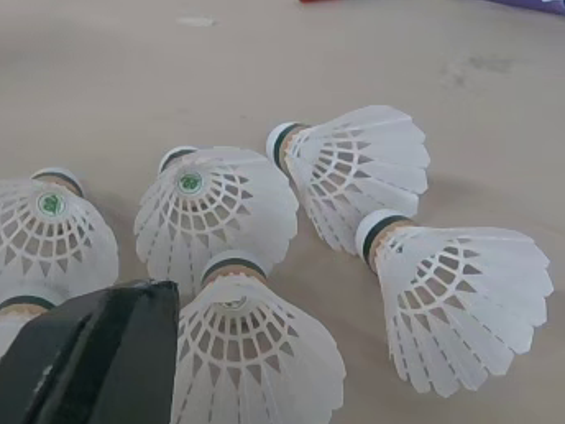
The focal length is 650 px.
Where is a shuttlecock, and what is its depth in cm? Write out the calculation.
Position in the image: (358, 163)
Edges: (300, 199), (415, 125)
Size in the image = √((415 - 300)² + (199 - 125)²) = 137 px
Physical size ≈ 5.8 cm
Distance from the camera = focal length × physical size / size in the image = 650 × 5.8 / 137 = 27.5 cm
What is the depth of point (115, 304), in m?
0.079
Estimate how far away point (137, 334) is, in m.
0.079
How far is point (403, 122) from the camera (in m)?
0.266
